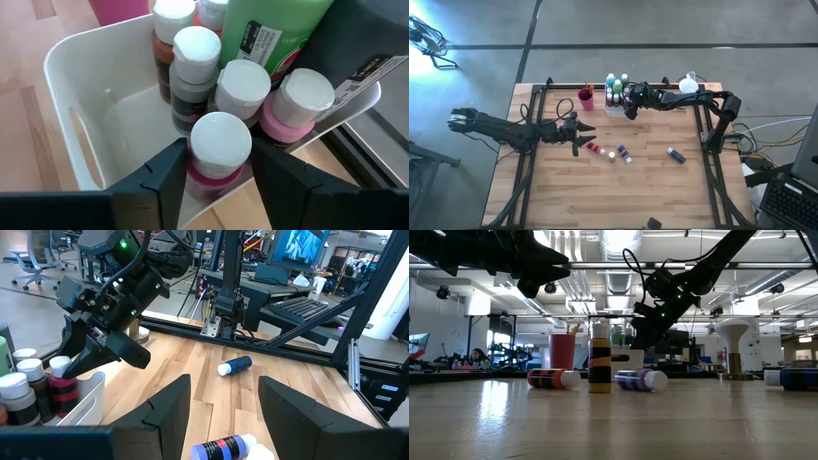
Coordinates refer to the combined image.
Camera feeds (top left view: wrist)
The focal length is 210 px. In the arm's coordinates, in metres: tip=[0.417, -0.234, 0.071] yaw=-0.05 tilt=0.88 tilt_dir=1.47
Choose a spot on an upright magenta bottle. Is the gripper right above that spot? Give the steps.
Upright magenta bottle: pixel (218, 144)
Where the gripper would land: (223, 148)
Error right in the image ~ -0.005 m
Error up in the image ~ -0.004 m
Image right, in the arm's axes = (cos(yaw), sin(yaw)) = (cos(-0.05), sin(-0.05)) = (0.999, -0.050)
Image up, in the arm's axes = (-sin(yaw), cos(yaw)) = (0.050, 0.999)
Move = error right * image right + error up * image up = -0.005 * (0.999, -0.050) + (-0.004) * (0.050, 0.999) = (-0.005, -0.004) m
New position = tip + move = (0.417, -0.234) + (-0.005, -0.004) = (0.412, -0.238) m
Length of the move = sqrt((-0.005)**2 + (-0.004)**2) = 0.006 m
Lined up (within 0.02 m)? 0.006 < 0.02, so yes
